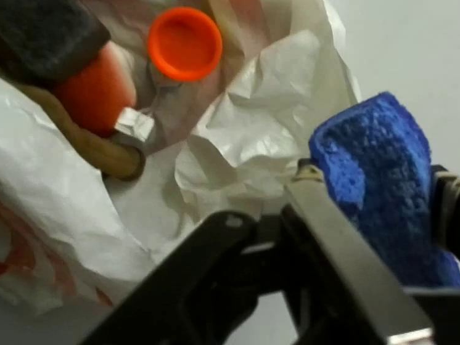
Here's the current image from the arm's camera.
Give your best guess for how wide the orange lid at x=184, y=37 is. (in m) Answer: about 0.051 m
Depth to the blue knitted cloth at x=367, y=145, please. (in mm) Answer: about 154 mm
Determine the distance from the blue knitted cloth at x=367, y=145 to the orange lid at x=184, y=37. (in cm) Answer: about 20.5 cm
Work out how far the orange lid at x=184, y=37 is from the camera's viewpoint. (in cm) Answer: about 31.8 cm
